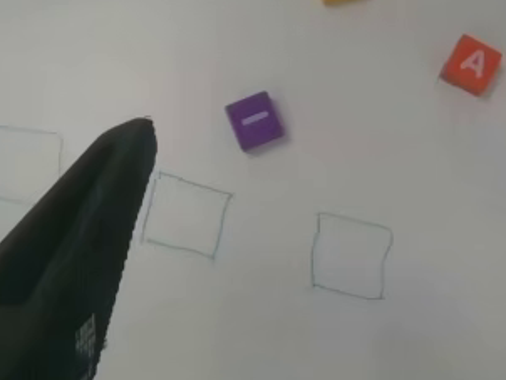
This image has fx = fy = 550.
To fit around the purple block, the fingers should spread 2.9 cm.
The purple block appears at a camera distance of 35.2 cm.
